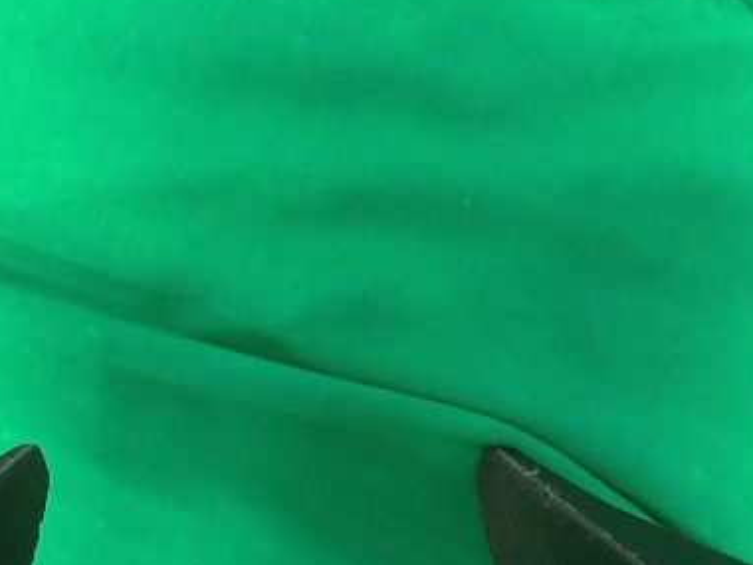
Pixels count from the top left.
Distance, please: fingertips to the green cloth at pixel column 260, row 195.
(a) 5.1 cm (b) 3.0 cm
(a)
